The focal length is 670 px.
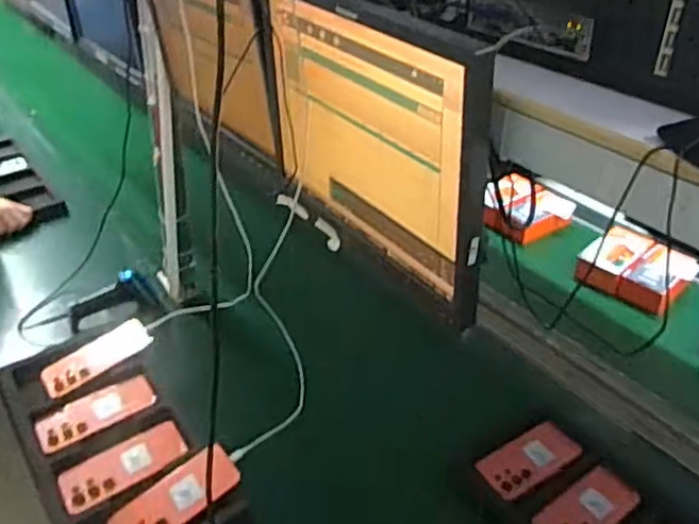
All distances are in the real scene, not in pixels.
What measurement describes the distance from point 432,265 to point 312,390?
0.525 meters

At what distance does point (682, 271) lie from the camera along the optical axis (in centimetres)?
154.6

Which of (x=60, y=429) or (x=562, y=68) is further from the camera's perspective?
(x=60, y=429)

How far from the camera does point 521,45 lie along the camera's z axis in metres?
0.700

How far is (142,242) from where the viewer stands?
1.642 meters

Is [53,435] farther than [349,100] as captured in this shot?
Yes

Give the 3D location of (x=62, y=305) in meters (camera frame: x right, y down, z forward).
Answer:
(-0.605, 0.078, 1.503)

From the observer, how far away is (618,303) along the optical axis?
4.887 ft

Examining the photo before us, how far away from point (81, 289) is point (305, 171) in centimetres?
86.0

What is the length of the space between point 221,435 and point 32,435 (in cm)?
29.9

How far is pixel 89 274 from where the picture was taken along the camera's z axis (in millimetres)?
1579

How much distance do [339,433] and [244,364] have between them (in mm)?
234

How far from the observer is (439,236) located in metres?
0.707

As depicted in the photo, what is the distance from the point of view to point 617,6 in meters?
0.595

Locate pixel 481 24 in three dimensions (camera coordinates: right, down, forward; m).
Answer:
(0.153, -0.273, 0.729)

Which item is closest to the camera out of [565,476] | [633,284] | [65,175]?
[565,476]

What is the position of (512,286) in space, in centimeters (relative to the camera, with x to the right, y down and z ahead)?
(38.4, 4.7, 158.3)

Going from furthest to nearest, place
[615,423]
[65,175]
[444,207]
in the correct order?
[65,175], [615,423], [444,207]

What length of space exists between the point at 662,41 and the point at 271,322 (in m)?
0.856

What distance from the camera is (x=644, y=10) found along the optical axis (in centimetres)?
57.6

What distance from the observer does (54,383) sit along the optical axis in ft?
4.043

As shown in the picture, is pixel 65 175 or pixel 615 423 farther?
pixel 65 175

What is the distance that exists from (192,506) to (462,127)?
681mm
